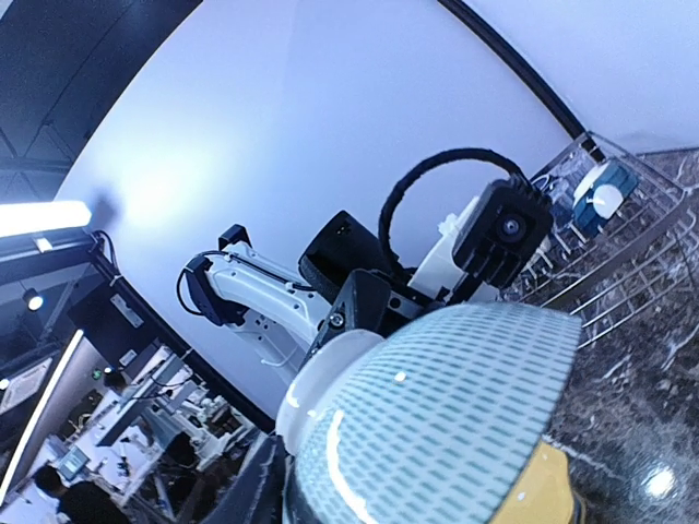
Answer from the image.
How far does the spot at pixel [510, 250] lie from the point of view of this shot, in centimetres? 17.3 centimetres
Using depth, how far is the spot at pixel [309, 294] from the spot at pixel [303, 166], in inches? 18.3 inches
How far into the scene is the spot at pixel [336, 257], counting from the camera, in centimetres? 27.3 centimetres
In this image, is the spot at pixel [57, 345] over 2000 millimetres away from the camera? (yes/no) Yes
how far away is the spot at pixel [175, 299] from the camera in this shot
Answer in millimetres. 828 millimetres
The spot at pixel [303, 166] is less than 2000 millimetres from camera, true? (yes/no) Yes
